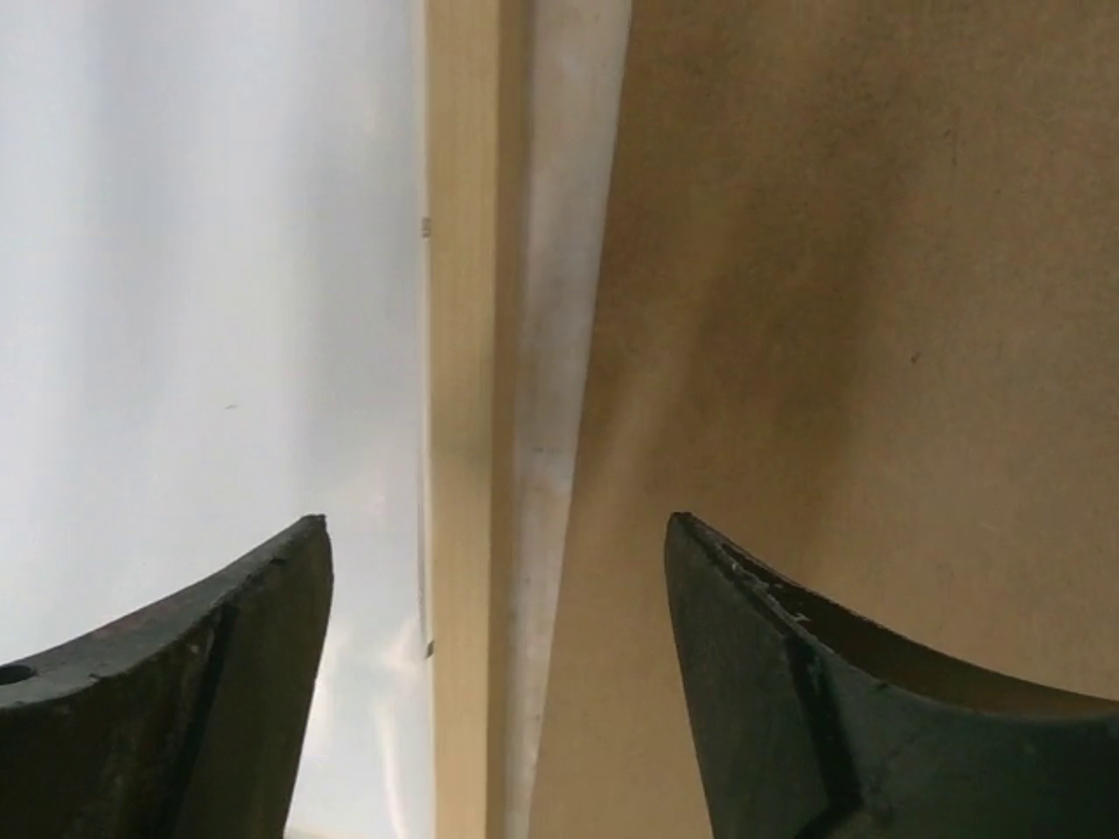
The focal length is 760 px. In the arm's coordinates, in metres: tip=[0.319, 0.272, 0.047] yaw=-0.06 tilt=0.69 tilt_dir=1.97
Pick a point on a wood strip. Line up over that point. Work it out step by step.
Wood strip: at (464, 322)
Spot straight below the gripper: (547, 478)
Offset right in the picture ≈ -0.020 m
Offset up in the picture ≈ 0.036 m
Picture right, in the arm's axes = (cos(yaw), sin(yaw)) = (cos(-0.06), sin(-0.06)) = (0.998, -0.060)
Picture up, in the arm's axes = (-sin(yaw), cos(yaw)) = (0.060, 0.998)
Move = offset right * picture right + offset up * picture up = -0.020 * (0.998, -0.060) + 0.036 * (0.060, 0.998) = (-0.018, 0.037) m
Goal = tip + move = (0.319, 0.272) + (-0.018, 0.037) = (0.301, 0.309) m
Length of the move = sqrt((-0.018)^2 + 0.037^2) = 0.041 m
Lined up already (within 0.02 m)? 0.041 >= 0.02, so no
